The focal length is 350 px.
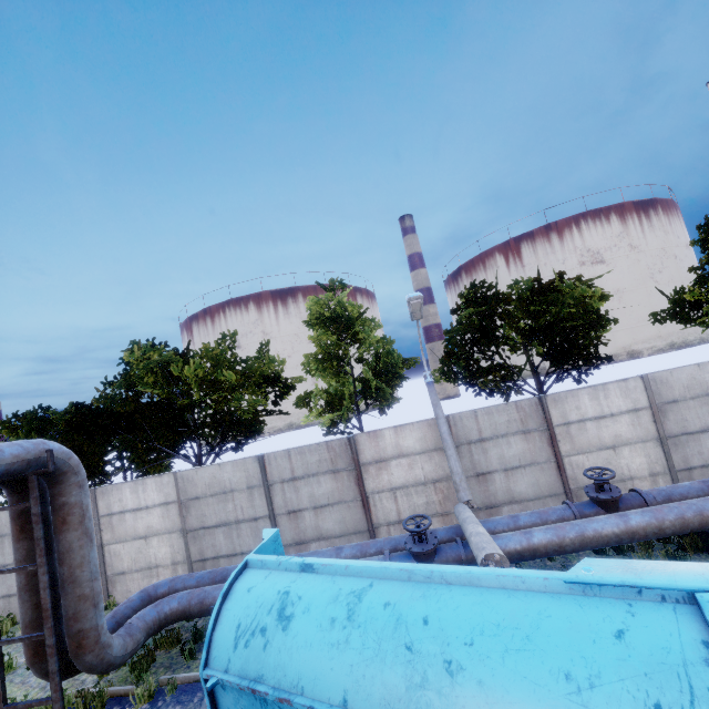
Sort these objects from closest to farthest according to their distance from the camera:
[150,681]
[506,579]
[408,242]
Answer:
[506,579] → [150,681] → [408,242]

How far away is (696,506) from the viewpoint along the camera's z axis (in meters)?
7.28

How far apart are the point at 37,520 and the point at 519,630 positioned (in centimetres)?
737

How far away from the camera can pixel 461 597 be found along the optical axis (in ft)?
12.1

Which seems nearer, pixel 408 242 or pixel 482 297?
pixel 482 297

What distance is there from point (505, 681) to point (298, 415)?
73.6 m

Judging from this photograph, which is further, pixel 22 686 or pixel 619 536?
pixel 22 686

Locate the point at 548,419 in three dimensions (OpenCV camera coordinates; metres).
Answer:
(5.71, 1.90, 10.41)

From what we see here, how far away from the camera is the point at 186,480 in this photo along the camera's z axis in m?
11.2

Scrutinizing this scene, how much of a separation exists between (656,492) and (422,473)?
5543 millimetres

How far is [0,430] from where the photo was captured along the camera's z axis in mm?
20422

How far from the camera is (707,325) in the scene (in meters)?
14.6

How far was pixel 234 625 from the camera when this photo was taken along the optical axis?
15.1ft

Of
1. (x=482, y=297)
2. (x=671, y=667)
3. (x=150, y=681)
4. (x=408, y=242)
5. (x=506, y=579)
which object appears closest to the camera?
(x=671, y=667)

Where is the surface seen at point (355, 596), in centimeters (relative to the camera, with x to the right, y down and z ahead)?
(1, 285, 418)

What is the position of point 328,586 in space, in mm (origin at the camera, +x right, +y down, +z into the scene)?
(-329, 2936, 4484)

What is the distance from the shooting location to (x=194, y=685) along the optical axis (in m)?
7.05

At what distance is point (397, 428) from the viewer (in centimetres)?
1084

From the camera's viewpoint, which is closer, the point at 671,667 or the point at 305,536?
the point at 671,667

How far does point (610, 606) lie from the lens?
3.11 meters

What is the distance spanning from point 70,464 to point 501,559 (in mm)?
8026

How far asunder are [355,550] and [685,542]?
7450mm

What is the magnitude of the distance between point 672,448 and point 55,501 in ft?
49.0
